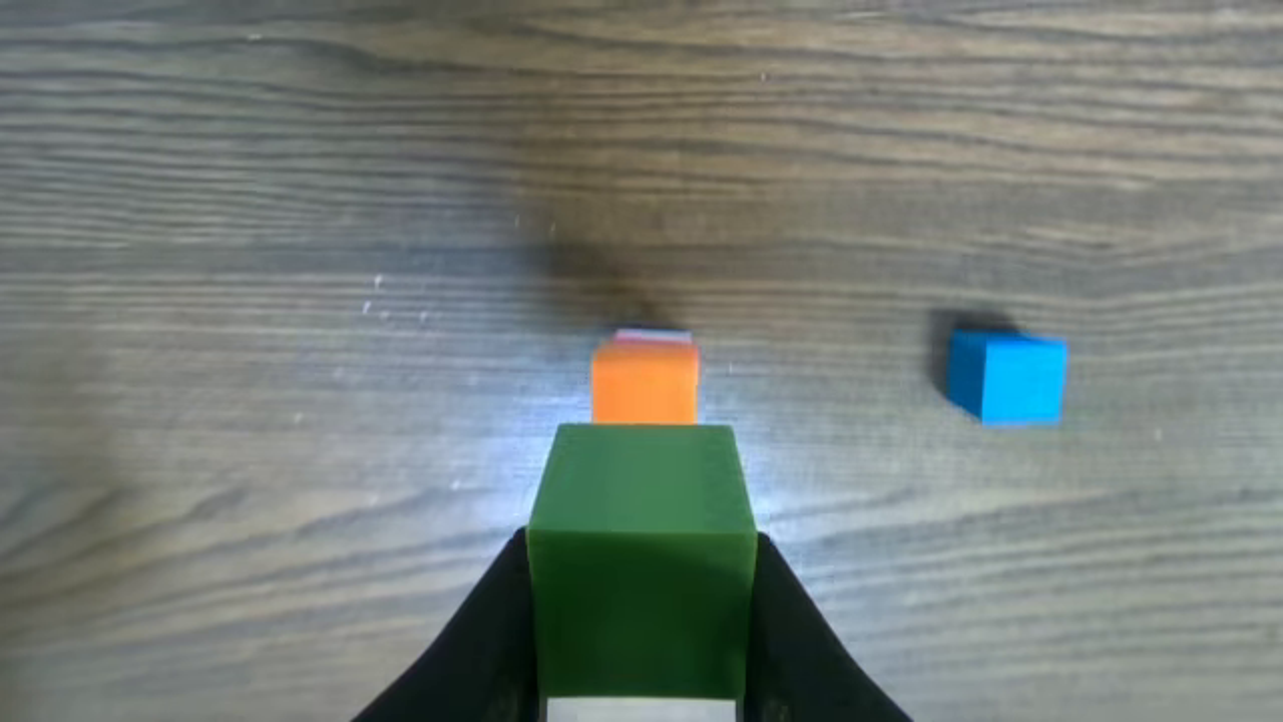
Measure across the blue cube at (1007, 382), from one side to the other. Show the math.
Real span ~ 3.0 cm
Opposite edges: (1007, 333), (1007, 424)
Span in pixels = 424 - 333 = 91 px
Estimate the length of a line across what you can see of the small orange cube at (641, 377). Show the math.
Real span ~ 2.9 cm
Opposite edges: (592, 377), (698, 377)
Span in pixels = 698 - 592 = 106 px
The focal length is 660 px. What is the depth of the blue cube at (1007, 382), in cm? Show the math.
Distance from the camera = focal length * real span / span in pixels = 660 * 3.0 / 91 = 21.8 cm
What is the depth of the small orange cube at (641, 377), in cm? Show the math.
Distance from the camera = focal length * real span / span in pixels = 660 * 2.9 / 106 = 18.1 cm
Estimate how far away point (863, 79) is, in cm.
22.1
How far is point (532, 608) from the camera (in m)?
0.09
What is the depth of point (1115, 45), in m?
0.22
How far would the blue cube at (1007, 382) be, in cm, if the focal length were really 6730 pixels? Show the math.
Distance from the camera = focal length * real span / span in pixels = 6730 * 3.0 / 91 = 221.9 cm
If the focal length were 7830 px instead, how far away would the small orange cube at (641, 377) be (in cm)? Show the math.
Distance from the camera = focal length * real span / span in pixels = 7830 * 2.9 / 106 = 214.2 cm
